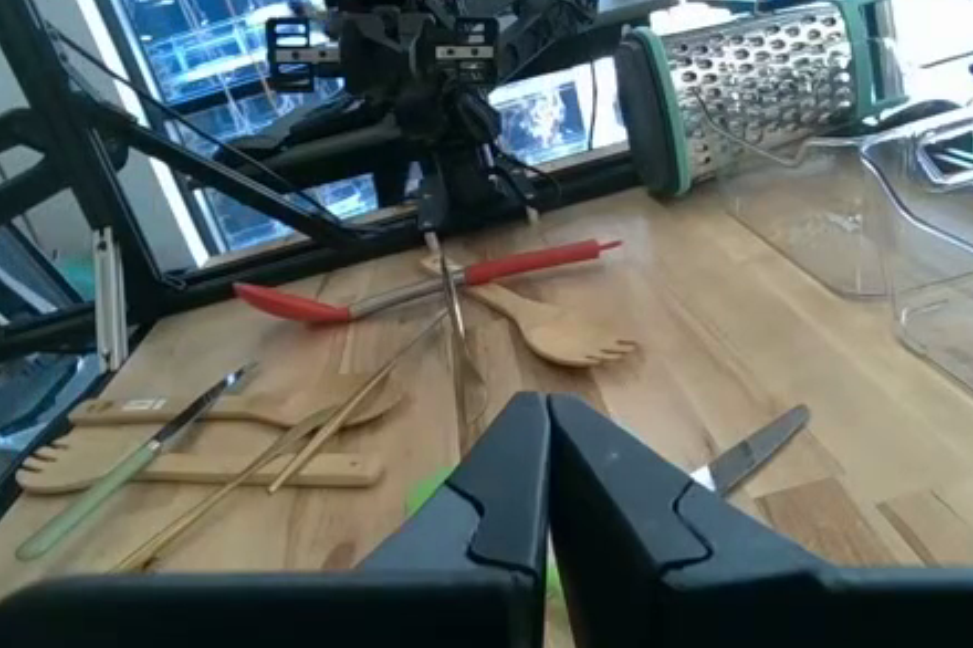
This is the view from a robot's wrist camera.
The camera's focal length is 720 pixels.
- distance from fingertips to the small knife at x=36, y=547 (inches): 16.0
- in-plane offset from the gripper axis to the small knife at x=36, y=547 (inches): left by 10.3, down by 8.5
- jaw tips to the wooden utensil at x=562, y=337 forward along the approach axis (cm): 35.9
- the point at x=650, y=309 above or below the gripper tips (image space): above
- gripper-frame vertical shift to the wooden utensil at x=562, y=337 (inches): down by 5.8
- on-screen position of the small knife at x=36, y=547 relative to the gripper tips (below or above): below
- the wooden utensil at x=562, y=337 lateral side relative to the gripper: right
